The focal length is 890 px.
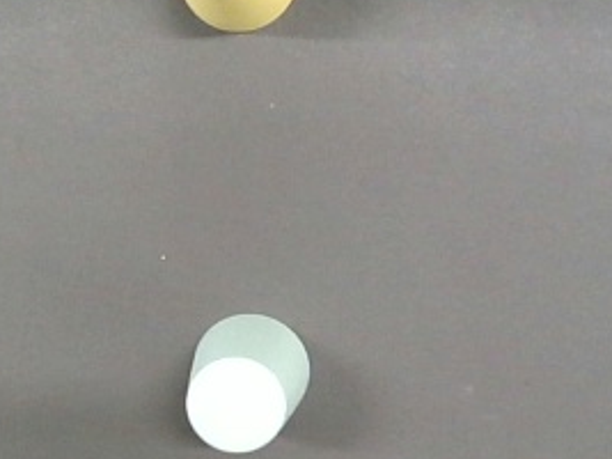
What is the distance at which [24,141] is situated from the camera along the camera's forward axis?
576mm

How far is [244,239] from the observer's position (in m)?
0.575

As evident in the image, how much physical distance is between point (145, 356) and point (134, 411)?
0.039m

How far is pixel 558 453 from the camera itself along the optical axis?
0.578 meters

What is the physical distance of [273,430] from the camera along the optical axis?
496mm

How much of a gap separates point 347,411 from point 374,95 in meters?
0.206

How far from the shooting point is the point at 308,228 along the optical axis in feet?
1.880

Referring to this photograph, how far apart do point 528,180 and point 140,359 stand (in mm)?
277

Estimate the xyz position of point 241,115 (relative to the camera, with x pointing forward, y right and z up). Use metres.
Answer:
(0.569, -0.040, 0.071)

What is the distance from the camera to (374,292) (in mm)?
575

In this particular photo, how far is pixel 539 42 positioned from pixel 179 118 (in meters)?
0.229

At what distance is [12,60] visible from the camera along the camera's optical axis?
0.572 metres

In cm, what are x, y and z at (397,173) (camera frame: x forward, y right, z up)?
(56.7, 5.8, 3.5)

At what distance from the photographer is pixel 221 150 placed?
0.571m

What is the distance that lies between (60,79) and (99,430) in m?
0.231

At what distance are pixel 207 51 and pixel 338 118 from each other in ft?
0.301

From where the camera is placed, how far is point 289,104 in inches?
22.31

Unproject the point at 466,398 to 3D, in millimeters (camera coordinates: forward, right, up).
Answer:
(578, 106, -111)
